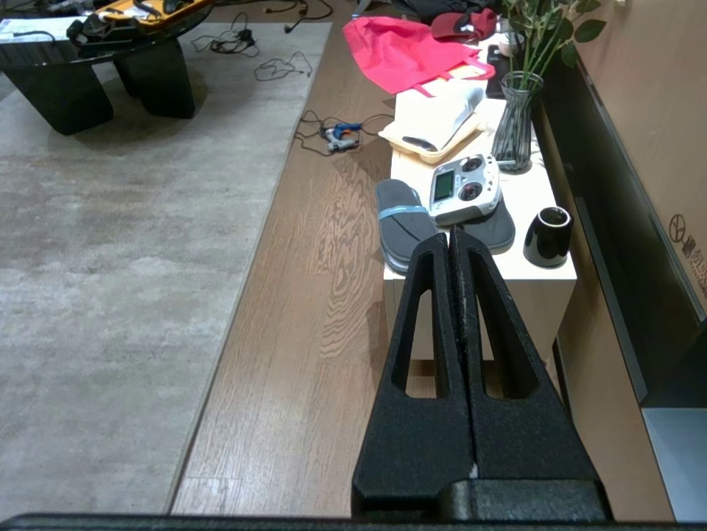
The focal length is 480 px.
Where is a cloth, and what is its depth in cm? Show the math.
Location: (401, 57)
Opposite edges: (352, 54), (477, 59)
Size in pixels = sqrt((477 - 352)^2 + (59 - 54)^2) = 125 px
Real size ≈ 39.9 cm
Depth = focal length * real size / size in pixels = 480 * 39.9 / 125 = 153.2 cm
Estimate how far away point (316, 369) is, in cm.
122.8
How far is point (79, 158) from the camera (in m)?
1.876
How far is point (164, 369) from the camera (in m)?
1.230
